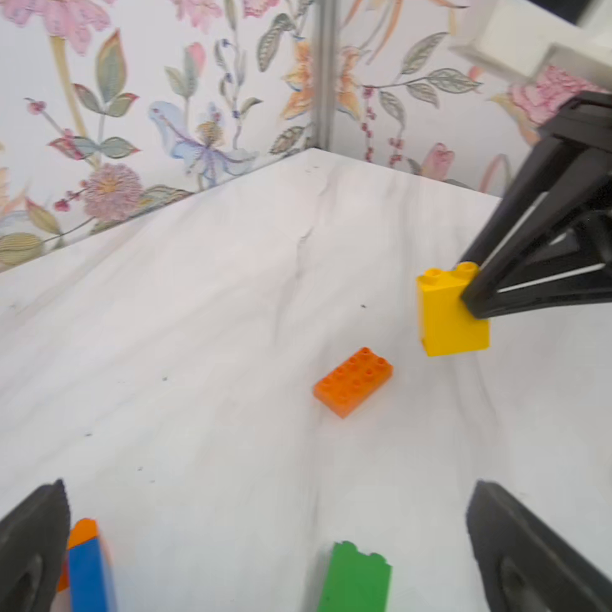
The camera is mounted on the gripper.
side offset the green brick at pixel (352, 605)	1.6 in to the right
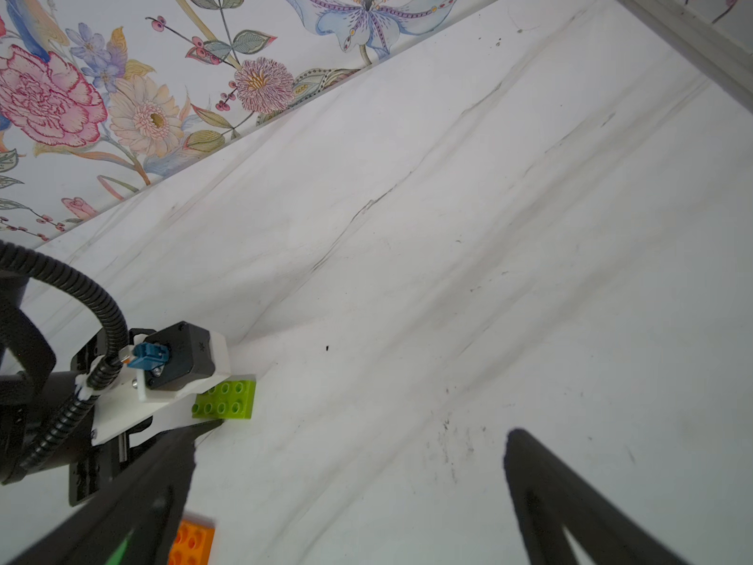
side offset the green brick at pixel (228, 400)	4.5 in to the left
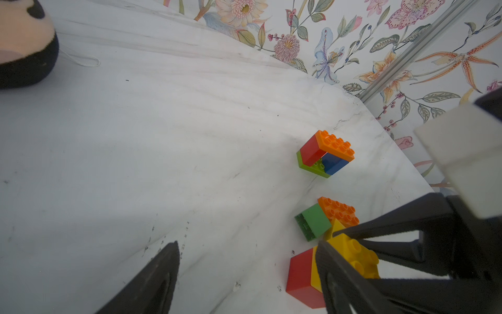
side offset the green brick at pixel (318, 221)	3.4 in to the right
